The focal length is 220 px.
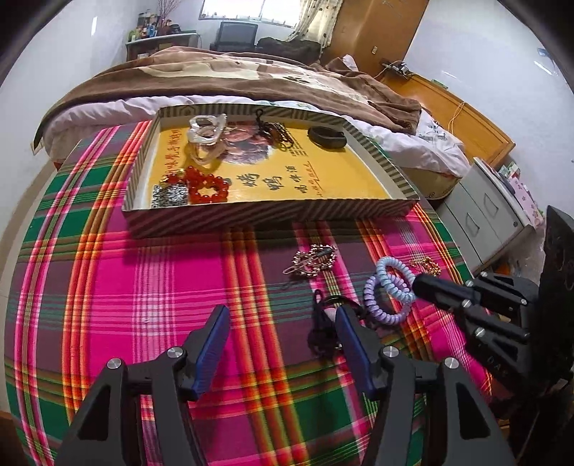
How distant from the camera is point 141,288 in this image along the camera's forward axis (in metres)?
0.14

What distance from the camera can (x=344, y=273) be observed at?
0.627 feet

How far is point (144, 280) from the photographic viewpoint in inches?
5.58

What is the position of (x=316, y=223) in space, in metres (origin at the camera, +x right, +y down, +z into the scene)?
(0.032, -0.028, 0.218)

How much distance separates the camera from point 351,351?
3.54 inches

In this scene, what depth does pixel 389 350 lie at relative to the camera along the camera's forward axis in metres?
0.08

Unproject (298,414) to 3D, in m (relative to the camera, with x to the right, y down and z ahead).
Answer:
(0.009, 0.108, 0.116)

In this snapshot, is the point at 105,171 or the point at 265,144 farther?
the point at 265,144

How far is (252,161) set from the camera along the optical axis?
24.6 centimetres

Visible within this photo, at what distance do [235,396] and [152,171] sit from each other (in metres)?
0.24

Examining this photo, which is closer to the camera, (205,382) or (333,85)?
(205,382)

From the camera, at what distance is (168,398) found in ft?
0.17

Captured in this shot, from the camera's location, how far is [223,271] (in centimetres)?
16.4

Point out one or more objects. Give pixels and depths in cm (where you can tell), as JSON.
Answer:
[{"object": "linked silver chain", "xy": [312, 260]}, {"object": "plaid-cloth tabletop", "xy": [144, 287], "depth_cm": 13.8}, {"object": "stripe-walled cardboard tray", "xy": [273, 217], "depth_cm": 19.1}]

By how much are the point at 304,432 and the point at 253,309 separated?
0.316ft

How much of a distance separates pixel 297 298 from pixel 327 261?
0.05 m

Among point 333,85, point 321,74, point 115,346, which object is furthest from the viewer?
point 321,74

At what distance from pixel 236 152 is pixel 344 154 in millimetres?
175
